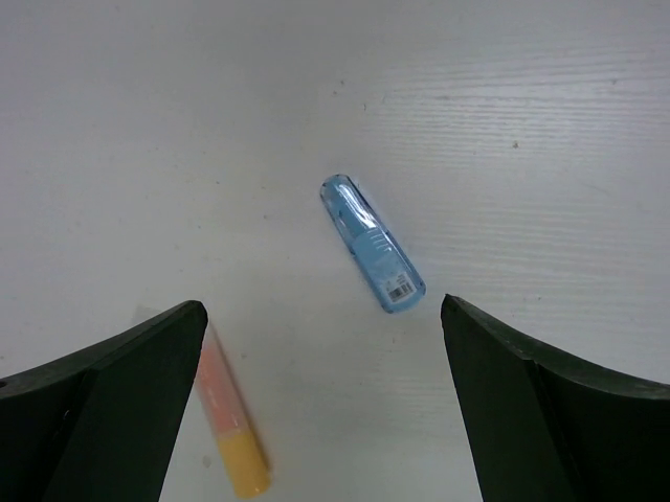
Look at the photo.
[request] Which has the larger depth value, the orange marker at (232, 429) or the point at (584, 256)?
[reply] the orange marker at (232, 429)
[request] Guess how far the point at (242, 336) is from the lens. Measure in mm. Roughly is fine. Write numbers in words.
[reply] two hundred sixty-eight millimetres
[request] Which one is deeper in the image, the point at (118, 40) or the point at (620, 279)?
[reply] the point at (118, 40)
[request] The blue marker at (372, 243) is less than 400 millimetres from camera, true?
[reply] yep
[request] Find the depth of the point at (505, 315). Measure in mm. Roughly is fine. Write numbers in words.
[reply] two hundred thirty-six millimetres
[request] How far away does the point at (564, 43) sit from the point where this was shot (mm)? Roughly is fine. Write numbers in words.
[reply] two hundred eighteen millimetres
[request] How far is the blue marker at (372, 243) away from the orange marker at (232, 429) (mm)? Roughly is fine. Write numbers in words.
[reply] one hundred fifty millimetres
[request] Find the depth of the point at (344, 332). Measure in mm. Roughly is fine. Write numbers in words.
[reply] two hundred fifty-five millimetres
